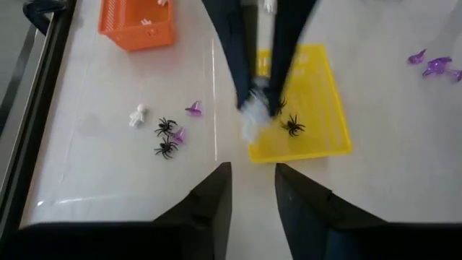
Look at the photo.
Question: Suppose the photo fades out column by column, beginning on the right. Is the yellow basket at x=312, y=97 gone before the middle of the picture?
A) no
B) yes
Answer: B

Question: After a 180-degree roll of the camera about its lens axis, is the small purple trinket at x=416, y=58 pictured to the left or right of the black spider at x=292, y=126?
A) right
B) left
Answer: B

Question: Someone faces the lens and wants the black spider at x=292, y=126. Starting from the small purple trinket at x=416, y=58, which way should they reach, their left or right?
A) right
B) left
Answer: A

